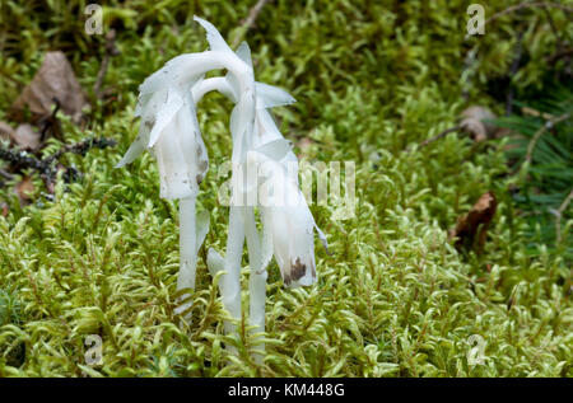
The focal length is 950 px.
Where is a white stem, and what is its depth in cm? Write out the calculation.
Location: (255, 280)
Opposite edges: (251, 207), (261, 361)
Span in pixels = sqrt((261 - 251)^2 + (361 - 207)^2) = 154 px
Actual span: about 5.4 cm
Distance from the camera = focal length * actual span / span in pixels = 950 * 5.4 / 154 = 33.3 cm
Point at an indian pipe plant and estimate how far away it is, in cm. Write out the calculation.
Location: (247, 174)
Opposite edges: (196, 17), (260, 357)
Span in pixels = sqrt((260 - 196)^2 + (357 - 17)^2) = 346 px
Actual span: about 11.6 cm
Distance from the camera = focal length * actual span / span in pixels = 950 * 11.6 / 346 = 31.8 cm
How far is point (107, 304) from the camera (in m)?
0.359
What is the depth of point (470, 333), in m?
0.398
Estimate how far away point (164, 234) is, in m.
0.406
